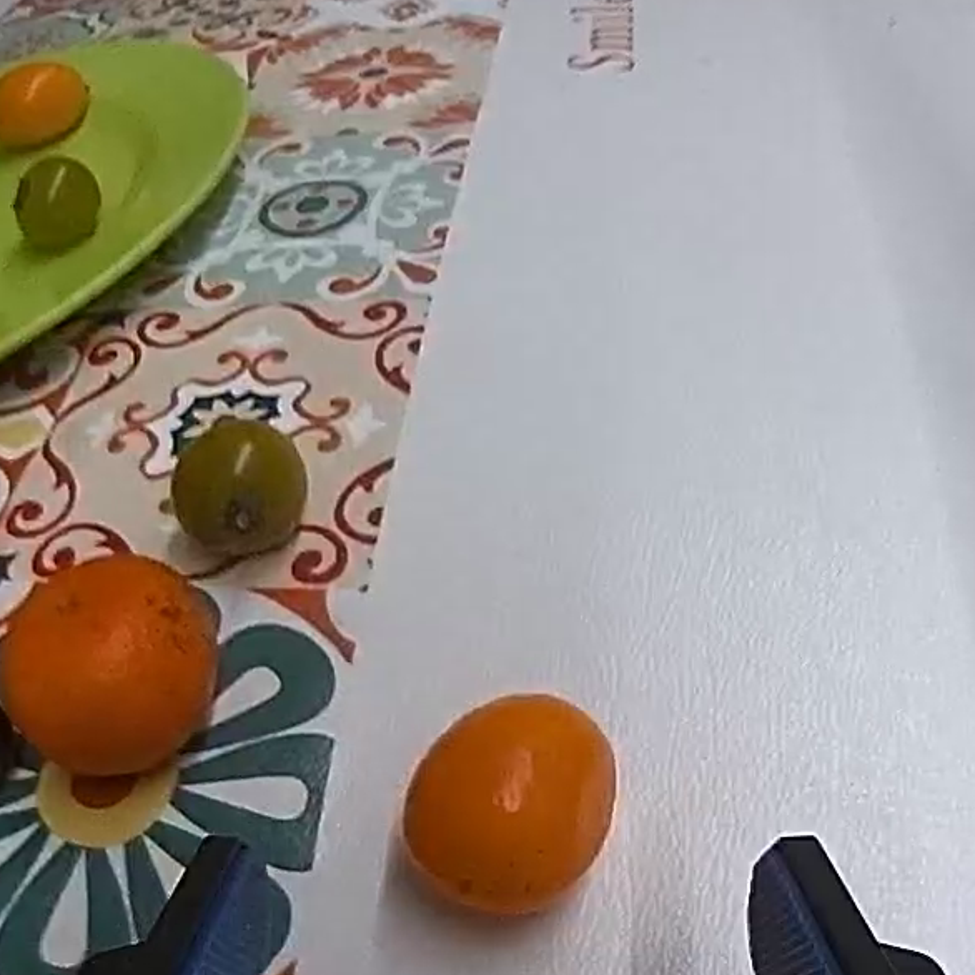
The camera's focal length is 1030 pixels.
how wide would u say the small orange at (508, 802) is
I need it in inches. 1.2 inches, roughly.
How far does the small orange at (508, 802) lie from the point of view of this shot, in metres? 0.143 metres.
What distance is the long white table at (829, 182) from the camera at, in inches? Looks like 10.9 inches.
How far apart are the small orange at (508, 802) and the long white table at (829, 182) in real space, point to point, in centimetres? Best guess: 22.2 centimetres.
